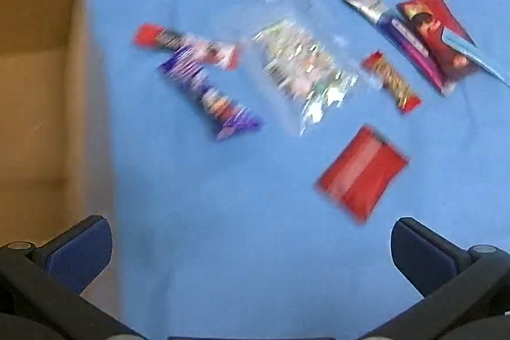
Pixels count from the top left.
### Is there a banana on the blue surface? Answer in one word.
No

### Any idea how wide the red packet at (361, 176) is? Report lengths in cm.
~5.2 centimeters

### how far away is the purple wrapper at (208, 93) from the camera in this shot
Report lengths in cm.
~36.3 centimeters

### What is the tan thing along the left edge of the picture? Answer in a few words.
A cardboard box

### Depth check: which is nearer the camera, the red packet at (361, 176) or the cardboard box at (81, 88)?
the cardboard box

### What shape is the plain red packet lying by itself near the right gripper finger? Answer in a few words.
Roughly rectangular

